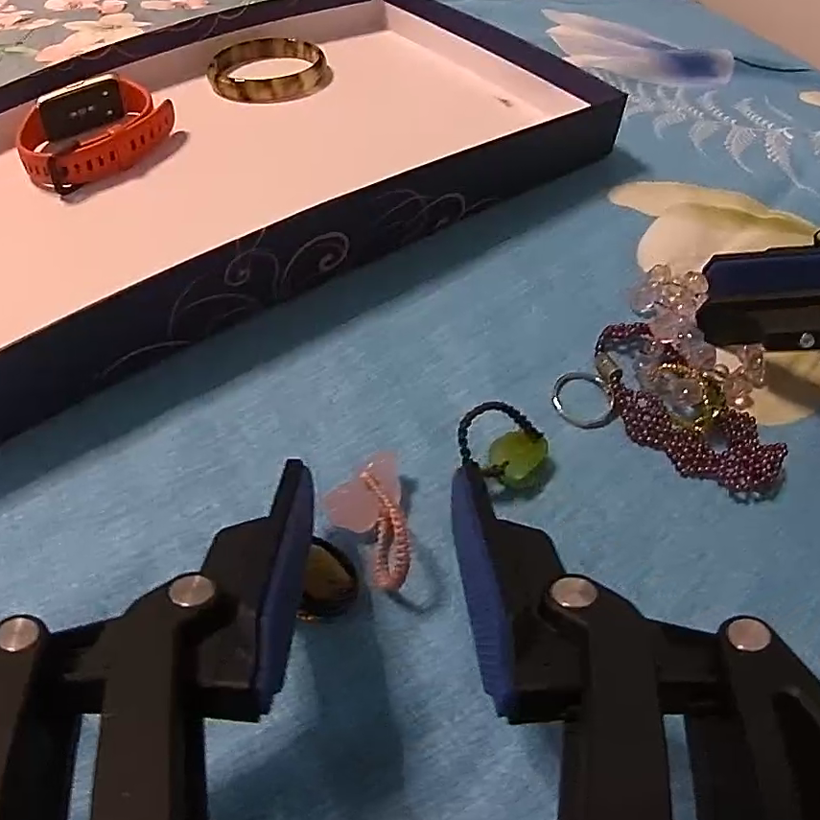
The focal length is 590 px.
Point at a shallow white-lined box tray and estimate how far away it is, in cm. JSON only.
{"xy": [439, 114], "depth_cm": 26.4}
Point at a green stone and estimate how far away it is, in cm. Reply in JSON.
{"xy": [519, 456], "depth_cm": 14.2}
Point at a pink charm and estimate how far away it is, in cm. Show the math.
Location: (364, 503)
Endpoints: (342, 528), (405, 518)
Span in the image = sqrt((405 - 342)^2 + (528 - 518)^2) = 64 px
Real span ≈ 1.5 cm
Distance = focal length * real span / span in the image = 590 * 1.5 / 64 = 13.8 cm
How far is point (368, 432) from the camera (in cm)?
15.4
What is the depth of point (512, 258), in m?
0.200
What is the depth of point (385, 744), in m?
0.102
